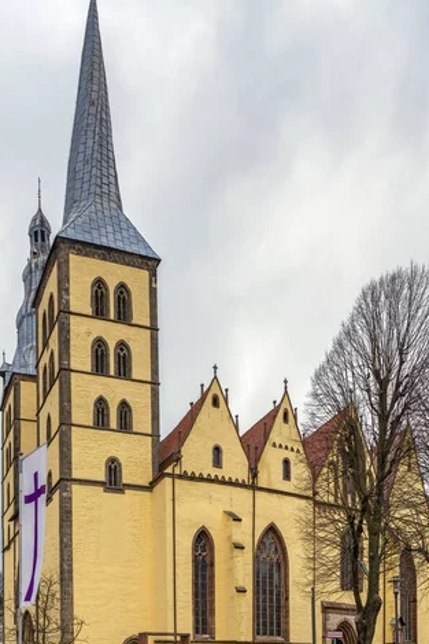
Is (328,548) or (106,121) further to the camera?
(106,121)

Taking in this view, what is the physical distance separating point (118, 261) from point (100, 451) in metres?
10.2

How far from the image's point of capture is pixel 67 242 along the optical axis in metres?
46.1

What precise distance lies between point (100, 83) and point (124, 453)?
79.5ft

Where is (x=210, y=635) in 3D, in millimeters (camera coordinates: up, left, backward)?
(-15011, 202, -42976)

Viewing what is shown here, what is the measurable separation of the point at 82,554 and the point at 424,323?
19.4 meters

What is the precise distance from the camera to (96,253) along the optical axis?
46.7 m

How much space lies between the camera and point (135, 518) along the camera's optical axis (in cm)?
4372

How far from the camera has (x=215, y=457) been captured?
4549cm

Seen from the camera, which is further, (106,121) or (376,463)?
(106,121)

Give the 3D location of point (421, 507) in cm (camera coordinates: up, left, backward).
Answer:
(-712, -796, -3448)

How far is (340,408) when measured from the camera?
3410 cm

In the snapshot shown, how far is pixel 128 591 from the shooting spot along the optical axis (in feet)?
140

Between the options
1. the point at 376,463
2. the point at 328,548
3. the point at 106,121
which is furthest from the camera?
the point at 106,121

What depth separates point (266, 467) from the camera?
155 feet

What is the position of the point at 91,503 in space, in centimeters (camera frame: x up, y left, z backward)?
(-863, 589, -4252)

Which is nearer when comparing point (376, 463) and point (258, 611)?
point (376, 463)

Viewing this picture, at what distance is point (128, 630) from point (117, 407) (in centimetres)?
1066

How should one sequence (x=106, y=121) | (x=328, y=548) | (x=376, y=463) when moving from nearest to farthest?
(x=376, y=463)
(x=328, y=548)
(x=106, y=121)

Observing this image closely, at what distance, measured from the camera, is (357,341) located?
33.9 metres

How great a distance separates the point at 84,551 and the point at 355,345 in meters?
16.9

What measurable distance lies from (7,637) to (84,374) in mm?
21787

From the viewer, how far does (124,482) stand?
4387cm
